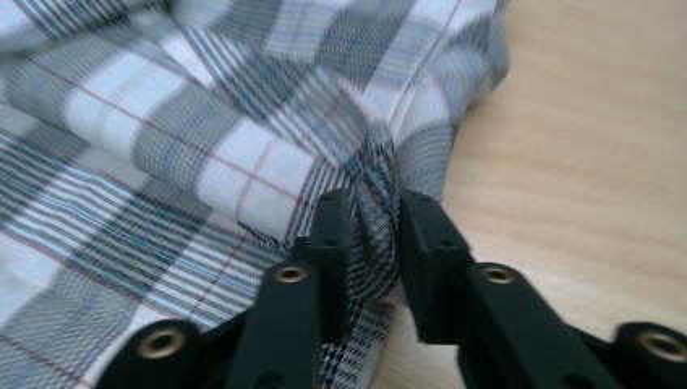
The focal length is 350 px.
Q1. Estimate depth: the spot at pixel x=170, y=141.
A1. 5.5 in

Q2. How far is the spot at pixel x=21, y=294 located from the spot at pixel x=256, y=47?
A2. 5.6 in

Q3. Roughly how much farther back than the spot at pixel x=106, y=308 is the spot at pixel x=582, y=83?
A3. 3.1 in

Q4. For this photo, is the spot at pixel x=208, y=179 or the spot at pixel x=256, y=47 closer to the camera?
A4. the spot at pixel x=208, y=179

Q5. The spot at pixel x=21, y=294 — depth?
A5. 4.9 in

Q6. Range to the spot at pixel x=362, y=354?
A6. 4.6 in

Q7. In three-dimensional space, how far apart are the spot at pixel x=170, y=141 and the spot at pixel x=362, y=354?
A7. 4.2 in

